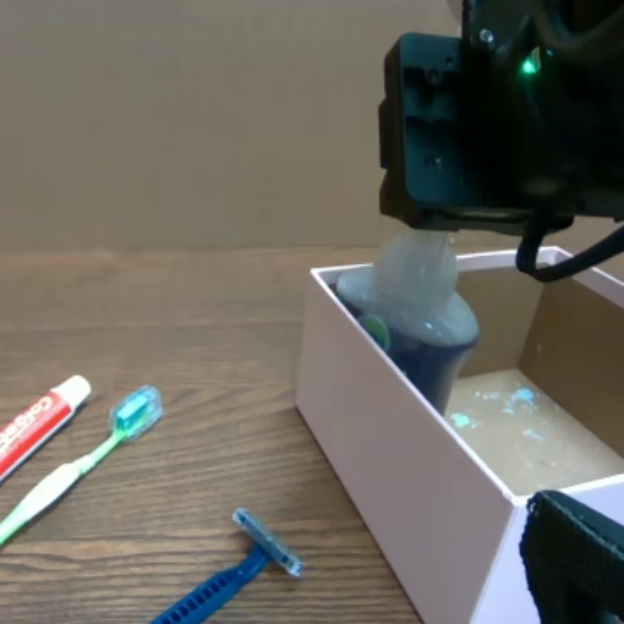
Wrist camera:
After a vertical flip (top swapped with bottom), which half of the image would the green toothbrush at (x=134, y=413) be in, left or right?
left
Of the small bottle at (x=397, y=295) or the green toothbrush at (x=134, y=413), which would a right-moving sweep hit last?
the small bottle
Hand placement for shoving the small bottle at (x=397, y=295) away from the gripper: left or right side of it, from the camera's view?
left
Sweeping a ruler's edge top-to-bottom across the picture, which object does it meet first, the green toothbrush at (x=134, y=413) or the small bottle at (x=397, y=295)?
the small bottle
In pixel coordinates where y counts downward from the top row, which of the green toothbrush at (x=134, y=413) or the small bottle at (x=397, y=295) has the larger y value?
the green toothbrush
